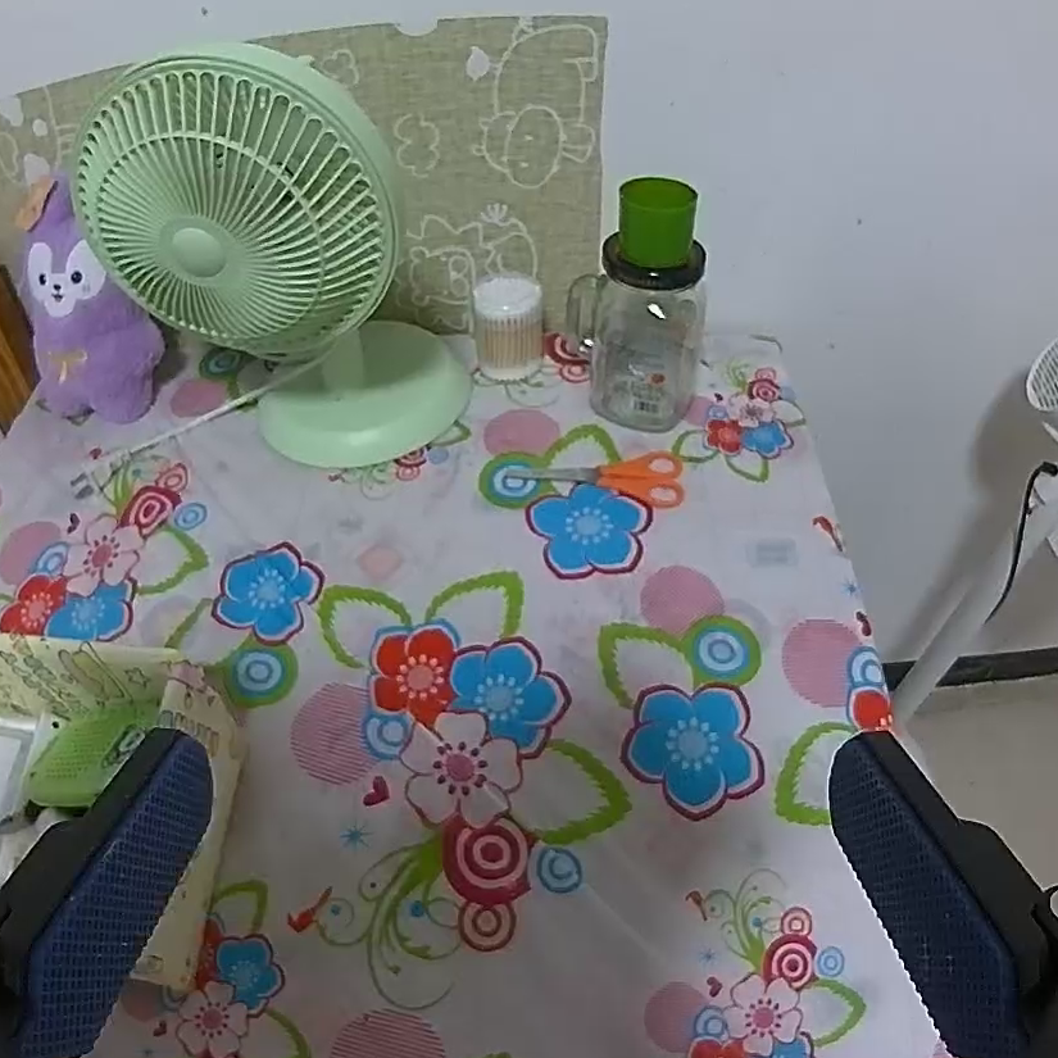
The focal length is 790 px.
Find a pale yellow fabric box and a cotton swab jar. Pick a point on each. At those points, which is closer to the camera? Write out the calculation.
Pale yellow fabric box: pixel (198, 712), depth ≈ 36.6 cm
Cotton swab jar: pixel (508, 327), depth ≈ 61.1 cm
Compare the depths: 36.6 < 61.1
Closer to the camera: pale yellow fabric box
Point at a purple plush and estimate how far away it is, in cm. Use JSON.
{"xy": [82, 321], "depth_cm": 57.2}
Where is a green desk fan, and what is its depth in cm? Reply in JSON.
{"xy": [243, 218], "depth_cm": 38.9}
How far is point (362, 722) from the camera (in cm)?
44.3
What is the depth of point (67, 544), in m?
0.544
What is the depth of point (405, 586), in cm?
50.9
